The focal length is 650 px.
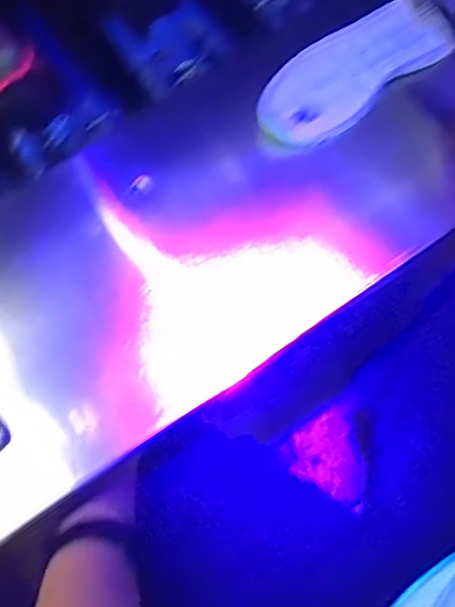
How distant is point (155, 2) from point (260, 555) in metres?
0.565

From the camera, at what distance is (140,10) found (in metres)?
0.631

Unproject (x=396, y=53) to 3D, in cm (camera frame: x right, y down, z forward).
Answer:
(15.2, -22.8, 57.5)

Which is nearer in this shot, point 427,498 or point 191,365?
point 427,498

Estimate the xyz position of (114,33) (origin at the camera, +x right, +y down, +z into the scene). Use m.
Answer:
(-0.117, -0.280, 0.641)

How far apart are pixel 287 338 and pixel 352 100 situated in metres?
0.255

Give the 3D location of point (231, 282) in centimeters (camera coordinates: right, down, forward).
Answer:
(0.2, -2.6, 71.3)

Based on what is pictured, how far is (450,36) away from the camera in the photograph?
543 mm

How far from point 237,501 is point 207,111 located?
0.424 metres

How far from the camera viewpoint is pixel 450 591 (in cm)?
42.8

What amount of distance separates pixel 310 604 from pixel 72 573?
0.928ft

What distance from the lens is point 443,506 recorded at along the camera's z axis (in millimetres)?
656

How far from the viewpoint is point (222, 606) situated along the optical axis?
66.9 centimetres

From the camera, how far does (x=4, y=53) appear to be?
53.7 cm

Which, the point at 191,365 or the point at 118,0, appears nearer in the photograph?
the point at 118,0

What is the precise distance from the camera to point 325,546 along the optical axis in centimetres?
68.3

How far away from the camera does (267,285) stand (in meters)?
0.702

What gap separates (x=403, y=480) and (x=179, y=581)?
0.239 meters

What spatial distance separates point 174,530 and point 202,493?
45mm

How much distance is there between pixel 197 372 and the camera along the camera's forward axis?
731 mm
